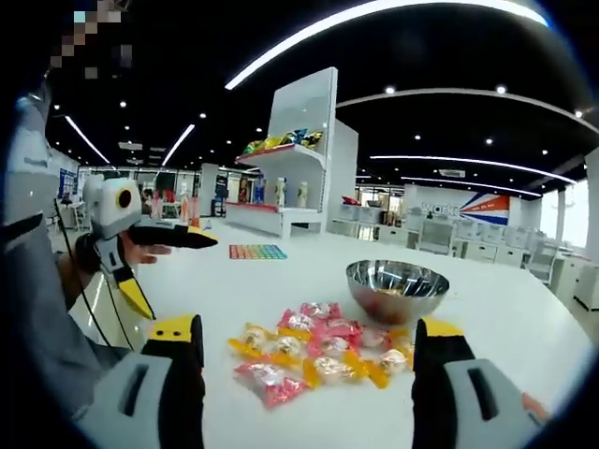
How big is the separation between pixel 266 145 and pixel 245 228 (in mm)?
594

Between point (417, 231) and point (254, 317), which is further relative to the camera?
point (417, 231)

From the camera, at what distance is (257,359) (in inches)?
7.81

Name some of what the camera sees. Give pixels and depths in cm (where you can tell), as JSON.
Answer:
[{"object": "bowl", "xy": [397, 289]}, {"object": "wrapped sweets", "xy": [319, 346], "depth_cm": 23.2}]

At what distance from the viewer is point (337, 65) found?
2.01 m

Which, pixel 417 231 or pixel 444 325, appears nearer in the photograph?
pixel 444 325

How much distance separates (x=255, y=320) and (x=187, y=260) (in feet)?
1.25

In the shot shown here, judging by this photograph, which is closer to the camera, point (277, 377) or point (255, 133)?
point (277, 377)

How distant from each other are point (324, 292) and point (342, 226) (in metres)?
2.65

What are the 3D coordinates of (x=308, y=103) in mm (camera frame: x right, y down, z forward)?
(1, -973, 1355)

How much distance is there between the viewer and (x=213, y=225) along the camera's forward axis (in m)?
1.26

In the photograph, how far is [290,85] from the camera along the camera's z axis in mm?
1499

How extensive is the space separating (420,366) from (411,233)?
246.7 centimetres

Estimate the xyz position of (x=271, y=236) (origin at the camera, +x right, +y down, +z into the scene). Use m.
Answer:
(-0.205, 0.059, 1.099)

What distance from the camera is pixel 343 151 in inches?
131.36

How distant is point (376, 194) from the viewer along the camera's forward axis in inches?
220.27

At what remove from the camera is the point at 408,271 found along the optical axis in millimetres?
367

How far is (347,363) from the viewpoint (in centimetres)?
19.4
